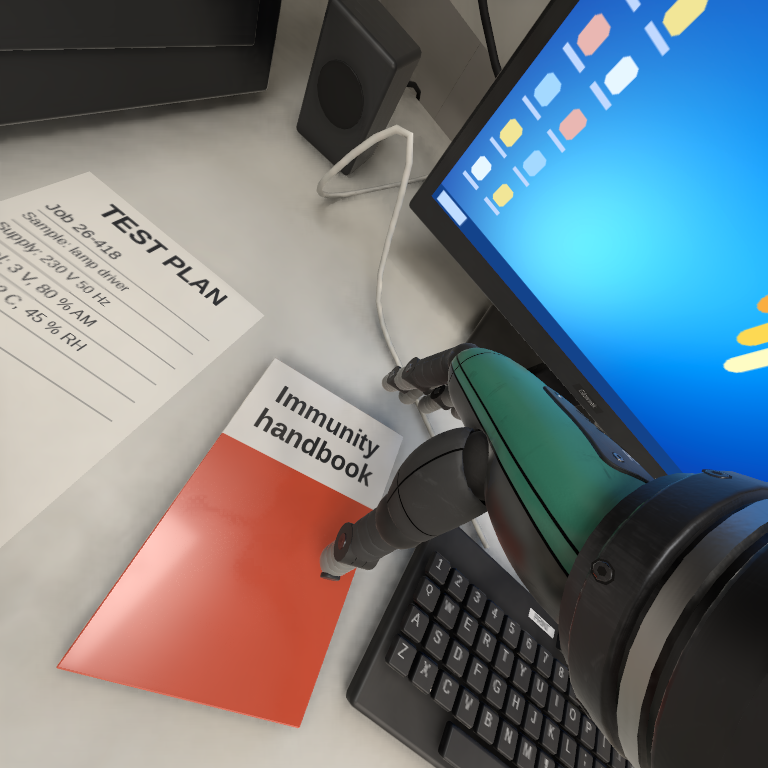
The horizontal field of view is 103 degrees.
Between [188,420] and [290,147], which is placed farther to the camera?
[290,147]

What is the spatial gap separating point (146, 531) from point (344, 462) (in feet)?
0.389

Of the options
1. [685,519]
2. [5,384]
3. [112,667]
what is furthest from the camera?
[5,384]

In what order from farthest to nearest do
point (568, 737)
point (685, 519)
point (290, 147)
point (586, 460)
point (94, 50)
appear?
point (290, 147), point (568, 737), point (94, 50), point (586, 460), point (685, 519)

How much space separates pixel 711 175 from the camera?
6.61 inches

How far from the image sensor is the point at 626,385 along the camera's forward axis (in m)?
0.269

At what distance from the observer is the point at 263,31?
0.860 feet

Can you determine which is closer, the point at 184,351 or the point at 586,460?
the point at 586,460

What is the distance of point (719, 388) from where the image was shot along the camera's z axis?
23.2cm

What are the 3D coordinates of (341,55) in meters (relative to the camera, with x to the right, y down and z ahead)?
(-0.036, -0.282, 0.262)

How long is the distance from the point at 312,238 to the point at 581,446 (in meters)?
0.290

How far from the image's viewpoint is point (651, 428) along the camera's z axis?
0.282 m

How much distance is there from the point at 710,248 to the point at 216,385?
0.326m

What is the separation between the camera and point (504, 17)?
37.3cm

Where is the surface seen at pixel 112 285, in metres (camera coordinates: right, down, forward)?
(-0.176, -0.064, 0.198)

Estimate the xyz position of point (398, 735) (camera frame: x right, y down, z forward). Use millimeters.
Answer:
(9, 214, 186)

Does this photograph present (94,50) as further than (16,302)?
Yes

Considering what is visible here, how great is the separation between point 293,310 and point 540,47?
0.225 metres

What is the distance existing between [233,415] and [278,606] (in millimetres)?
120

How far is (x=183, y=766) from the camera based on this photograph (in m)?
0.149

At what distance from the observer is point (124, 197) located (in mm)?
220

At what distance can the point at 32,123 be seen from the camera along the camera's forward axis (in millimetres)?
205

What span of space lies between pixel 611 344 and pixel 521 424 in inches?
8.94
